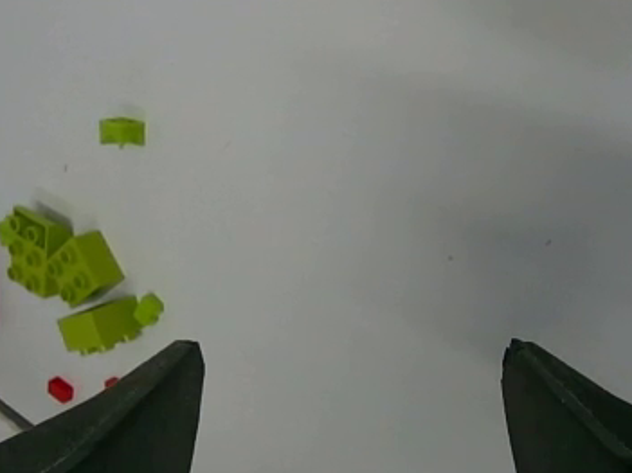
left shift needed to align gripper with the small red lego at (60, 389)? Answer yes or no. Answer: yes
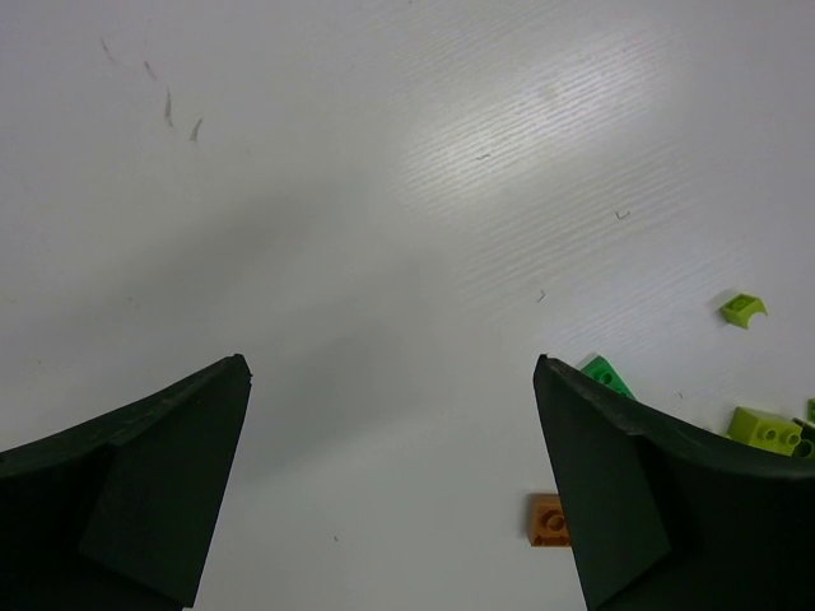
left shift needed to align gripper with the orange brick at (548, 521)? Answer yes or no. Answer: no
